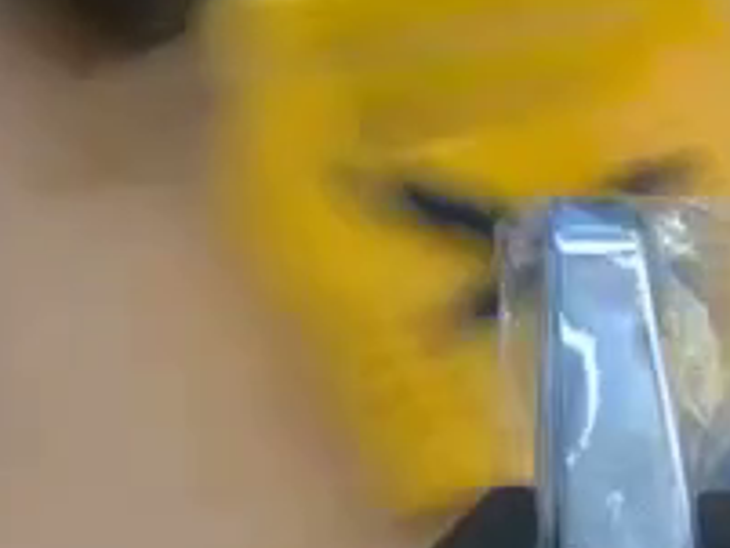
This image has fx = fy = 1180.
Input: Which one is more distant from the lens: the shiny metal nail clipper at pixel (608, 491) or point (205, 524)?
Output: point (205, 524)
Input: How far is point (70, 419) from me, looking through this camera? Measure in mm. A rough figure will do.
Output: ~236 mm
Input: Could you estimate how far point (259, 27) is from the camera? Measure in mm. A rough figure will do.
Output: ~233 mm
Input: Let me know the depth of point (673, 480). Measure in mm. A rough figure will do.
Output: ~101 mm
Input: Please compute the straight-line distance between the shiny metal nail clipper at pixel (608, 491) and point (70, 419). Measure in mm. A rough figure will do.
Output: ~156 mm
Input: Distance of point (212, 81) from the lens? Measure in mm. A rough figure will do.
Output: ~295 mm
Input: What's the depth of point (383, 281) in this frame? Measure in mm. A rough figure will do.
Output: ~224 mm
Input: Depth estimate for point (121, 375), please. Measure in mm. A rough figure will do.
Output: ~245 mm
